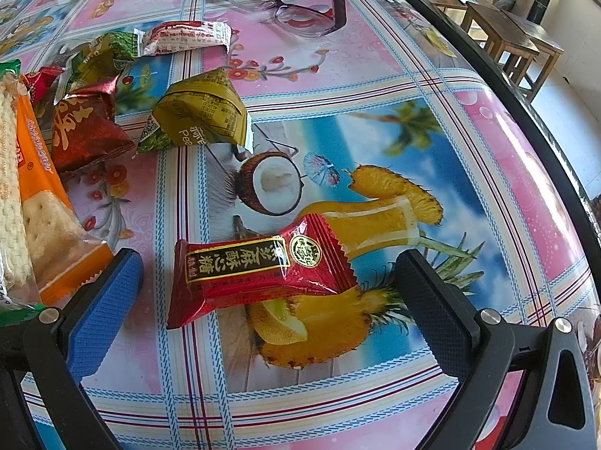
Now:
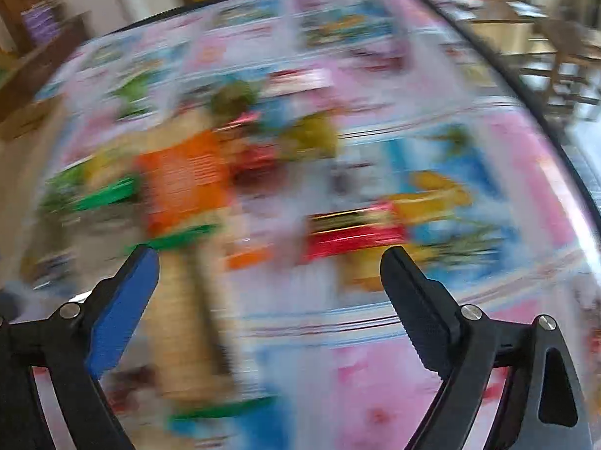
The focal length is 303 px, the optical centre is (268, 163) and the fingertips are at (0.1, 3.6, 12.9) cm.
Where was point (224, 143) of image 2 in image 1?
[67, 115]
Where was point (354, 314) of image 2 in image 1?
[261, 402]
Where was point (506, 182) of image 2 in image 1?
[485, 187]
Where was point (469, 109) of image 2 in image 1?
[425, 81]
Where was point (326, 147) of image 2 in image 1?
[225, 124]
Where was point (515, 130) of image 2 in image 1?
[489, 114]
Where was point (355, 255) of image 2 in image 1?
[262, 305]
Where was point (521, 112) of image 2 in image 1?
[490, 93]
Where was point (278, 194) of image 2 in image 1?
[149, 198]
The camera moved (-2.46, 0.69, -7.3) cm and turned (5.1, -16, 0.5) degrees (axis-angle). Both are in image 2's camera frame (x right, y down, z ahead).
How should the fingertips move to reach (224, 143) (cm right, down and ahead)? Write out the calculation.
In image 1: (67, 115)
Lens distortion: too large to triangulate
Depth by eye ≈ 21.8 cm
Right of the camera = (x − centre x) × depth / focal length = (224 − 268) × 21.8 / 303 = -3.2 cm
Down from the camera = (y − centre y) × depth / focal length = (143 − 163) × 21.8 / 303 = -1.4 cm
Offset = (right, down, depth) − fingertips = (-3.2, -1.4, 21.8) − (0.1, 3.6, 12.9) = (-3.3, -5.0, 8.9) cm
Is that point where the fingertips would close? no
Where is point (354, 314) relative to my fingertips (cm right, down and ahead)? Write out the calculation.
In image 1: (261, 402)
Lens distortion: too large to triangulate
Depth by eye ≈ 14.6 cm
Right of the camera ≈ 4.7 cm
Down from the camera ≈ 8.3 cm
Offset = (right, down, depth) − fingertips = (4.7, 8.3, 14.6) − (0.1, 3.6, 12.9) = (4.6, 4.7, 1.7) cm
Is that point where the fingertips would close? no
